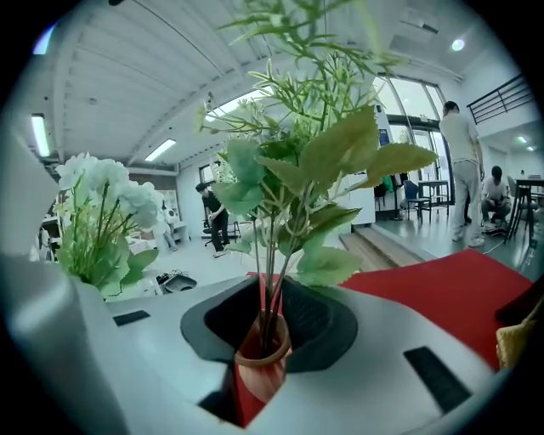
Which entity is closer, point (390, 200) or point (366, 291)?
point (366, 291)

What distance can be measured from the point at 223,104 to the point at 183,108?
0.744 meters

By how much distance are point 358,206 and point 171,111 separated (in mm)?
3955

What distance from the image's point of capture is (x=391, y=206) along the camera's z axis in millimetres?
2217

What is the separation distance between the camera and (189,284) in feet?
4.765

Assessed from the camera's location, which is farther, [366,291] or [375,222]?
[375,222]

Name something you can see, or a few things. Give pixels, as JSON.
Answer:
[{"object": "small vase", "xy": [262, 361]}]

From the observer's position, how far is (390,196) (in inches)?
86.51

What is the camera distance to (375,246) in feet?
4.873

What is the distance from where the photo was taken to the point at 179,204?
14.329ft

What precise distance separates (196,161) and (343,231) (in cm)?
477.5

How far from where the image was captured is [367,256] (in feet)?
4.663

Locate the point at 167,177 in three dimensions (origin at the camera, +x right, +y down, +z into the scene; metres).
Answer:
(-3.875, -1.365, 3.893)

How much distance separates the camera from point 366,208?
2.208 metres

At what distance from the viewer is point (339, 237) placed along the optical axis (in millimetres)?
2389

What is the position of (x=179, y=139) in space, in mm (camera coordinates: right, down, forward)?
(-2334, -1892, 2547)

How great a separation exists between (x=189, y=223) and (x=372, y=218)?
5.564 meters
